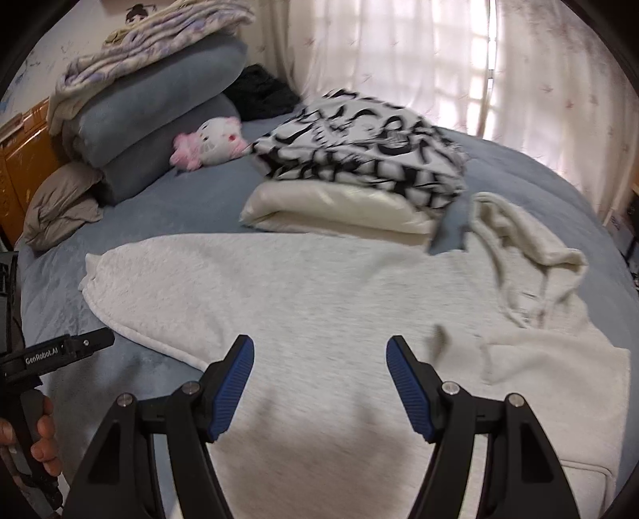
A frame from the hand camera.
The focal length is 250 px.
What's the depth of the folded black-and-white garment seen at (360, 144) in this frame?
[A] 28.8cm
[B] 14.8cm
[A]

Quick one: depth of the cream hoodie seen at (320, 304)?
[A] 239.2cm
[B] 114.2cm
[C] 54.5cm
[D] 26.0cm
[D]

The folded black-and-white garment seen at (360, 144) to point (499, 295), how far?
[A] 26.9cm
[B] 45.5cm
[C] 15.9cm
[D] 9.4cm
[A]

Tell me if point (336, 102) is farther away than the pink plush toy seen at (212, 140).
[A] Yes
[B] No
[B]

